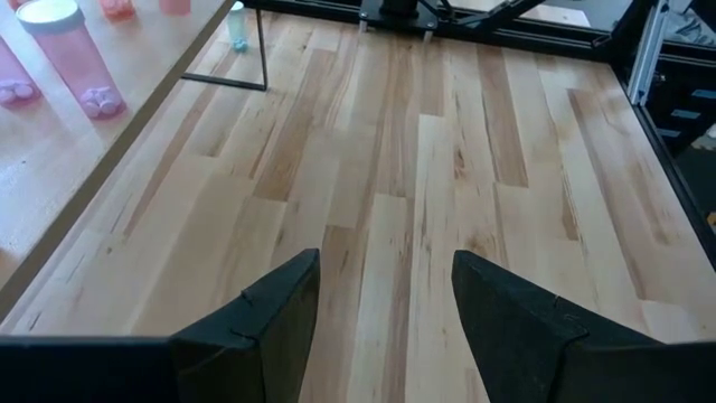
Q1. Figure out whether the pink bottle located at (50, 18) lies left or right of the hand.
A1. The answer is left.

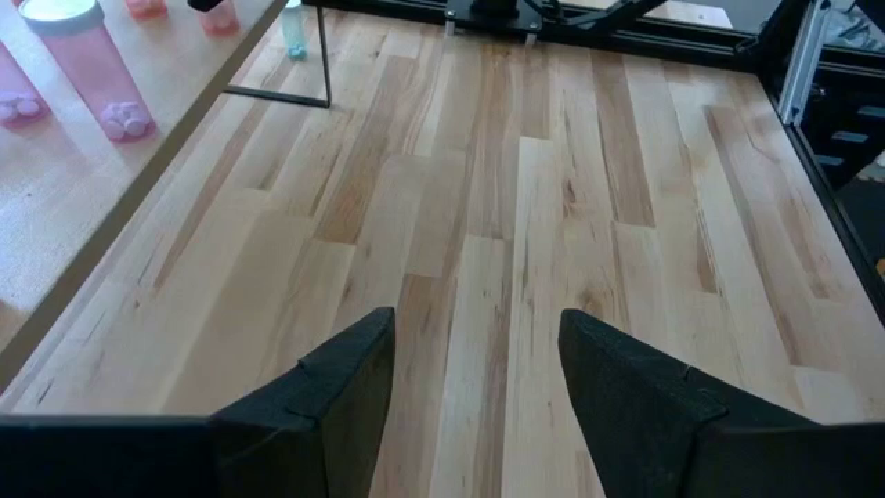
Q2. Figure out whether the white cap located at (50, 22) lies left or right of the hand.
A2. The answer is left.

